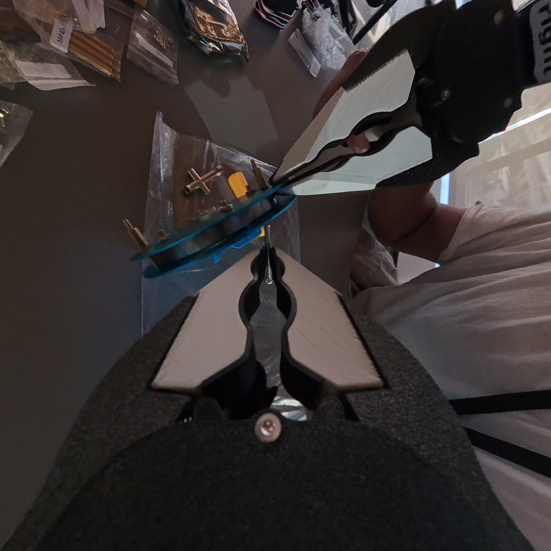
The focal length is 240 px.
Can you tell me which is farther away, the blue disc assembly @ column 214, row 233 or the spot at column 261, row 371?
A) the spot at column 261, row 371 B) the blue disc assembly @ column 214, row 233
A
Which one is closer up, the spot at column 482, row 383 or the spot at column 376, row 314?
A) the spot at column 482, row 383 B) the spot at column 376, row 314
A
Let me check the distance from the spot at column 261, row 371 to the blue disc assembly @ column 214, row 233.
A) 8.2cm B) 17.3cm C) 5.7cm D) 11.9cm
B
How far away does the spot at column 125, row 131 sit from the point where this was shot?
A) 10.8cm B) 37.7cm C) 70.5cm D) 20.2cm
D
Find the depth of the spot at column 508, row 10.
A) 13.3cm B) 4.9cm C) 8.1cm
A
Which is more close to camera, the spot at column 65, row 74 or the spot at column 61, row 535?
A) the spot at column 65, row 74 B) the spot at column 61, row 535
B
